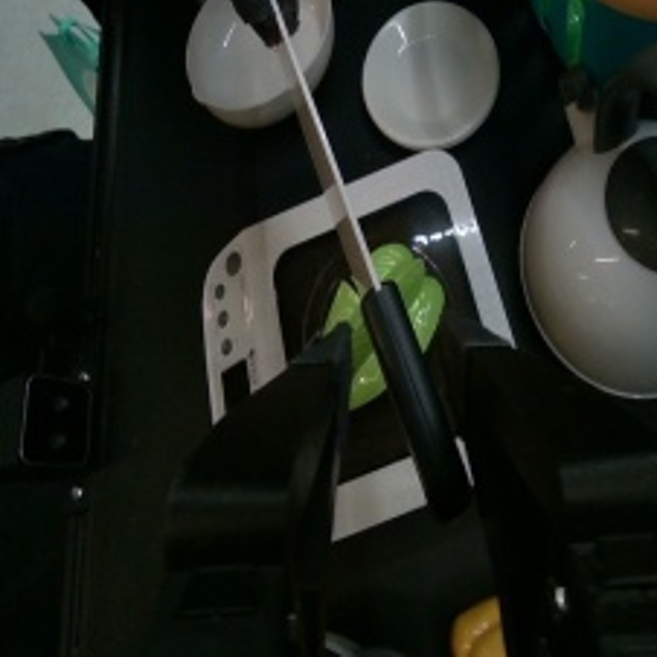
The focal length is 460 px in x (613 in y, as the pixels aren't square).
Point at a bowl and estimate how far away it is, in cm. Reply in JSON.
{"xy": [431, 77], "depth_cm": 35.4}
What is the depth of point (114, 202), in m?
0.371
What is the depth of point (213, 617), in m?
0.066
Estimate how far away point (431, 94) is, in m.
0.350
